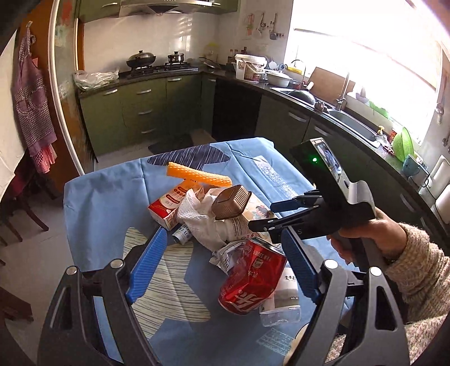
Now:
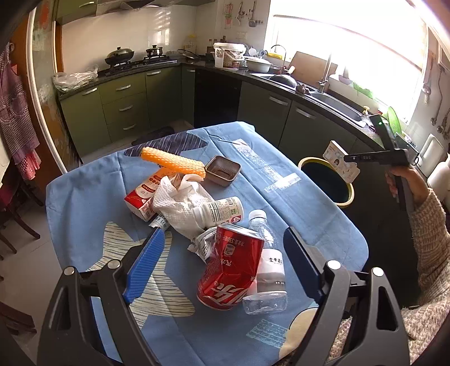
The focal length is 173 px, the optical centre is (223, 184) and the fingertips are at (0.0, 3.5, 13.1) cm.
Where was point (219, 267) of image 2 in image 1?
[245, 277]
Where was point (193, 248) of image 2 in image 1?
[214, 260]
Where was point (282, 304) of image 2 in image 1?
[296, 317]
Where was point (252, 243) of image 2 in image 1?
[277, 260]
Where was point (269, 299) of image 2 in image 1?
[284, 312]
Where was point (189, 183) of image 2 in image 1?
[212, 197]
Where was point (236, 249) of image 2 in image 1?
[263, 263]
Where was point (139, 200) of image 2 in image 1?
[164, 209]
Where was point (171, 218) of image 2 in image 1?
[194, 230]
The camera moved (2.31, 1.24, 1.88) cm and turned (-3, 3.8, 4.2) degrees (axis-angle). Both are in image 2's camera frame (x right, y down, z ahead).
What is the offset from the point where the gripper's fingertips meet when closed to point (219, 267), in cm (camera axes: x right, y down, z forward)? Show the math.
Same point in image 1: (245, 277)
Lens distortion: too large to triangulate
Depth ≈ 18.4 cm
Right of the camera ≈ -0.5 cm
Down from the camera ≈ 9.5 cm
Offset = (right, down, depth) − fingertips = (-0.5, 9.5, 18.4) − (0.0, 3.5, 13.1) = (-0.5, 6.0, 5.3) cm
Between the fingers? no
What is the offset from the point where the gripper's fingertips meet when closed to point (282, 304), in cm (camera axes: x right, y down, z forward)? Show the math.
Same point in image 1: (296, 317)
Lens distortion: too large to triangulate
Depth ≈ 18.2 cm
Right of the camera ≈ 8.0 cm
Down from the camera ≈ 16.2 cm
Offset = (right, down, depth) − fingertips = (8.0, 16.2, 18.2) − (0.0, 3.5, 13.1) = (8.0, 12.7, 5.1) cm
Between the fingers? no
